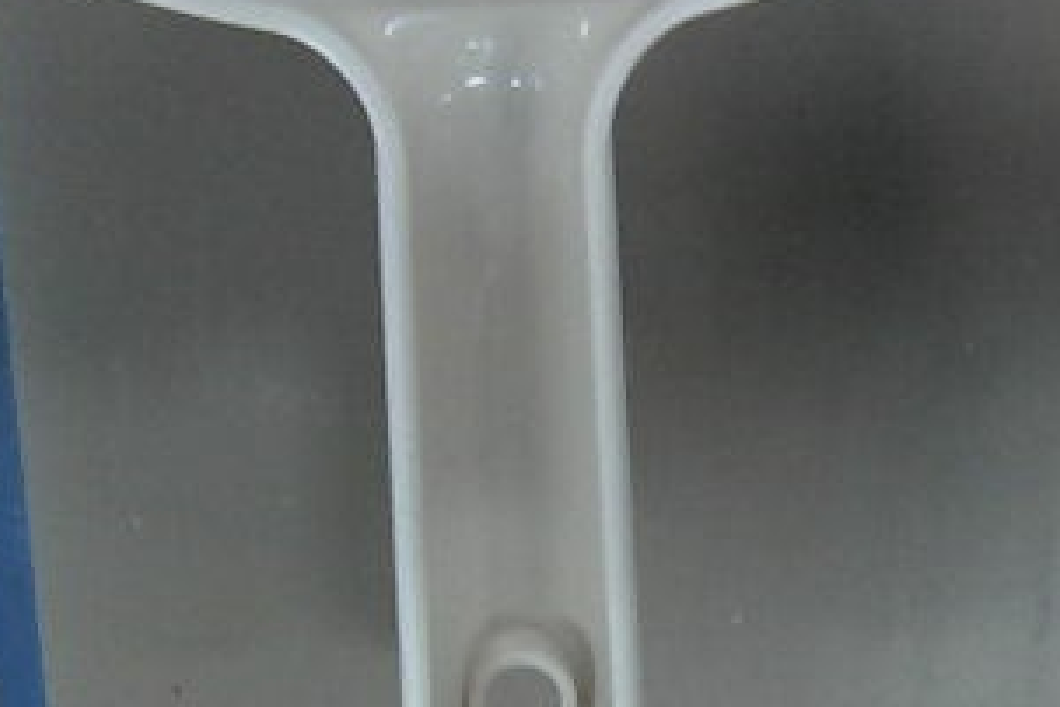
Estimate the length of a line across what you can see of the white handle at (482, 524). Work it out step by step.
Actual size: about 2.9 cm
Endpoints: (397, 526), (628, 521)
Size in pixels = sqrt((628 - 397)^2 + (526 - 521)^2) = 231 px
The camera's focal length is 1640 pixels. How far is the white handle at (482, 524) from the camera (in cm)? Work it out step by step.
Distance from the camera = focal length * actual size / size in pixels = 1640 * 2.9 / 231 = 20.6 cm
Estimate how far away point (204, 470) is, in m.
0.29
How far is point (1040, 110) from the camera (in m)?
0.27
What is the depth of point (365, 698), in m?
0.30
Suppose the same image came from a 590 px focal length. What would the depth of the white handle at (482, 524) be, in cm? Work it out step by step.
Distance from the camera = focal length * actual size / size in pixels = 590 * 2.9 / 231 = 7.4 cm
